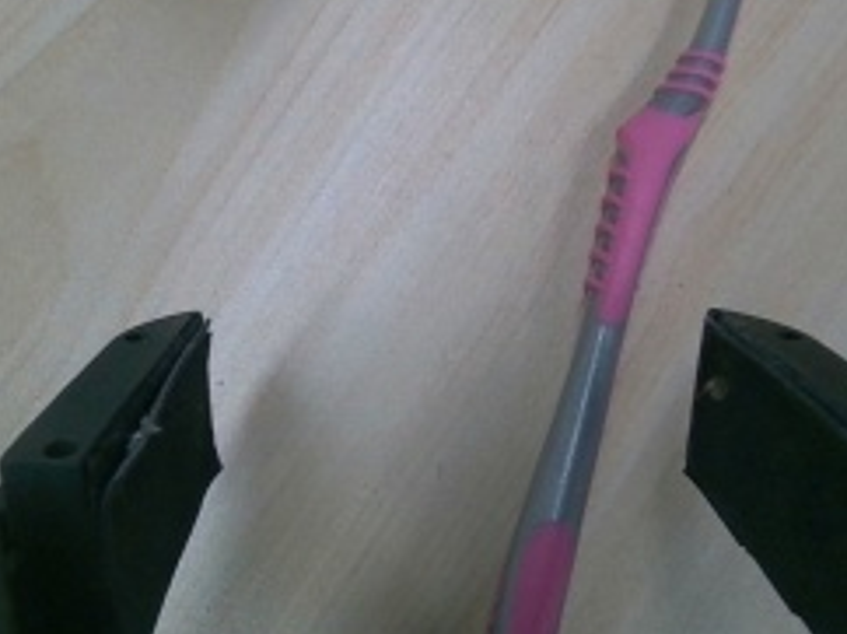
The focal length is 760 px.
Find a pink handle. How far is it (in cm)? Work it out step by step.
Location: (652, 138)
Opposite edges: (594, 295), (690, 50)
Apparent size = √((690 - 594)² + (295 - 50)²) = 263 px
Actual size ≈ 4.5 cm
Depth = focal length × actual size / apparent size = 760 × 4.5 / 263 = 13.0 cm
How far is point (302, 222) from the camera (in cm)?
13.3
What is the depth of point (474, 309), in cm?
13.0
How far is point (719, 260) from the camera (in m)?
0.131
